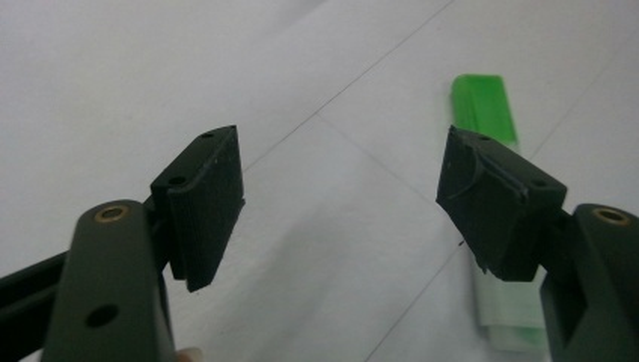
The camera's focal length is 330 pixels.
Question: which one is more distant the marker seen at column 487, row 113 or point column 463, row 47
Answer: point column 463, row 47

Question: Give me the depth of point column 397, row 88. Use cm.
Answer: approx. 17.8cm

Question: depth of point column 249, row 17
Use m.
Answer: approx. 0.209m

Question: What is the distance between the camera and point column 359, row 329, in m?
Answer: approx. 0.124m

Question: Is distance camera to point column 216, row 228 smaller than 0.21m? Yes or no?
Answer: yes

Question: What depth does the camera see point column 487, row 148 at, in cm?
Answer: approx. 9.1cm

